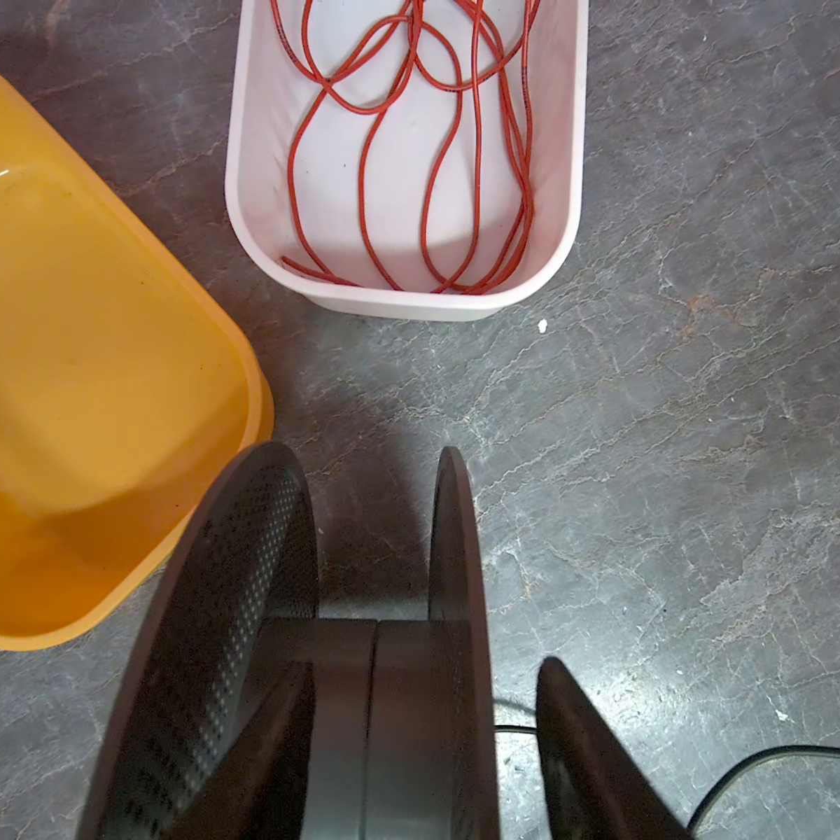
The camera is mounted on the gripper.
> Suppose another picture is butted against this photo's right edge. Is the white plastic tray at <273, 94> nearer that shared border than the opposite edge?
A. no
B. yes
A. no
> To hold on to the dark perforated spool at <157, 722> with a single half-width crop, which side should I cut away, left or right?
A. left
B. right
B. right
